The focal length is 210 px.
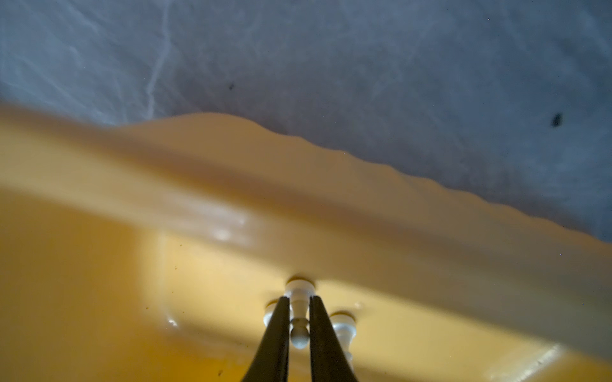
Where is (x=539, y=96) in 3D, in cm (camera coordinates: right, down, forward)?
(7.9, -2.7, 7.0)

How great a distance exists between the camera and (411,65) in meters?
0.069

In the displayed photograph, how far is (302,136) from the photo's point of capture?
0.082 meters

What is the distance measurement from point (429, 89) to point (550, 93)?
3.8 centimetres

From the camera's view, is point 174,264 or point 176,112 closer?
point 176,112

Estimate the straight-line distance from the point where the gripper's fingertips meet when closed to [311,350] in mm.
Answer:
26

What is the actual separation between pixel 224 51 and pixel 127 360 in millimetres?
143

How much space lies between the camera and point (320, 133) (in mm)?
80

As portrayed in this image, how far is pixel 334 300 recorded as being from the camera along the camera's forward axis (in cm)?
11.2

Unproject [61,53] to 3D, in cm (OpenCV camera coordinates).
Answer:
(-8.4, -4.3, 7.5)

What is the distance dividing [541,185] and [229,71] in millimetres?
123

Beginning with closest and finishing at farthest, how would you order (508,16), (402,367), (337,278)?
1. (508,16)
2. (337,278)
3. (402,367)

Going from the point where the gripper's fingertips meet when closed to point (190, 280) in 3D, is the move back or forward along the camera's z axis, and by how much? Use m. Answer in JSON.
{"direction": "forward", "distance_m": 0.020}

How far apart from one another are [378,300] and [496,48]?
106mm

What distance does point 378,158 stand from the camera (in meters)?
0.083

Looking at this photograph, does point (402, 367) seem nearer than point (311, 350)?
No

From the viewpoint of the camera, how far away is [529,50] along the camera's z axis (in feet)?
0.214

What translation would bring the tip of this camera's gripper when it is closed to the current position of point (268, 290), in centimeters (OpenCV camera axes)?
(-1.5, 0.2, 1.9)

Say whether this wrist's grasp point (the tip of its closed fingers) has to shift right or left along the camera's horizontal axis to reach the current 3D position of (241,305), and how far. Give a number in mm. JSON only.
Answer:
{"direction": "left", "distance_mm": 31}

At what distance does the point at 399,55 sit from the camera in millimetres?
68

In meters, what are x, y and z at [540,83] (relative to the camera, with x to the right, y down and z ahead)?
(0.077, -0.030, 0.069)

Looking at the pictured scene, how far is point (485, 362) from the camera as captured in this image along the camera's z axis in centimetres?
12.6

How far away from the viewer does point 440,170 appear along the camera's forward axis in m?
0.083

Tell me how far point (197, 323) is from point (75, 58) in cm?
13.3

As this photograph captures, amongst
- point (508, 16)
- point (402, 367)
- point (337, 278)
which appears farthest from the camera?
point (402, 367)

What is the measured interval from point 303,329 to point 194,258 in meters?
0.061

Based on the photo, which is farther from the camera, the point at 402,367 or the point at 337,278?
the point at 402,367
